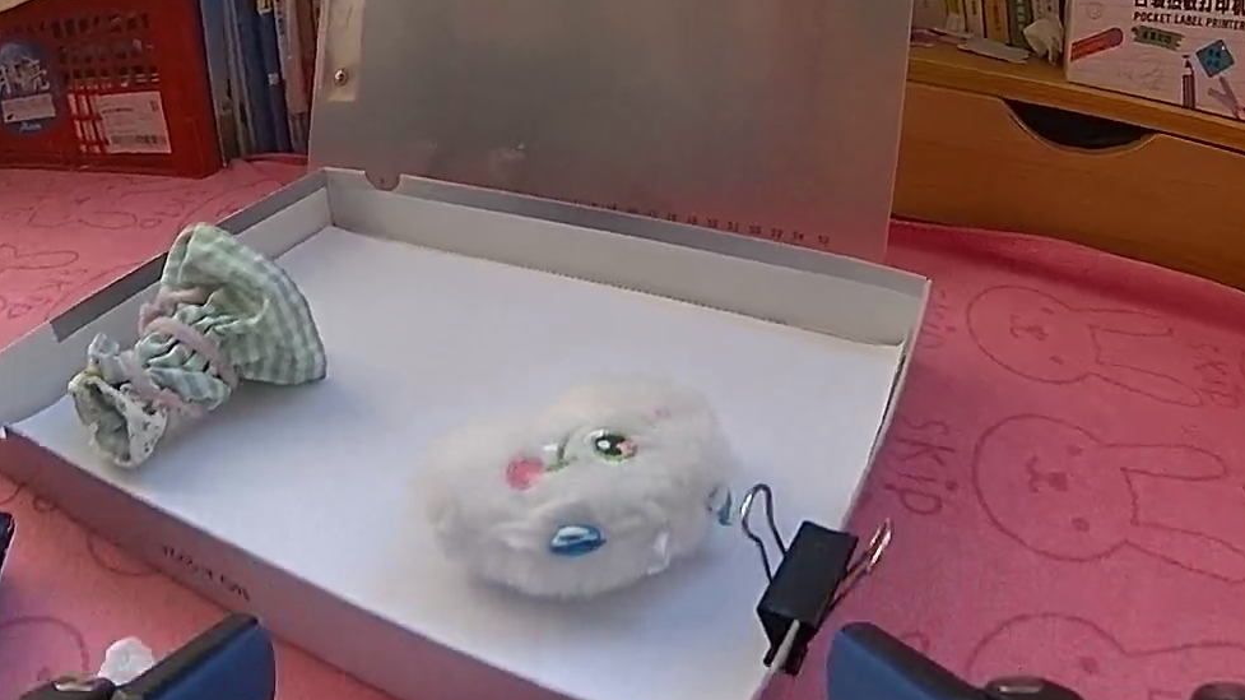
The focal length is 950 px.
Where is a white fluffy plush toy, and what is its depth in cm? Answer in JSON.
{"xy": [602, 490], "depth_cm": 23.5}
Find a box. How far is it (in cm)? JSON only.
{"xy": [1181, 0], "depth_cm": 32.9}
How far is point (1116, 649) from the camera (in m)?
0.230
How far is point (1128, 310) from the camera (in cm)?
38.3
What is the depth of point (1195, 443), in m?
0.303
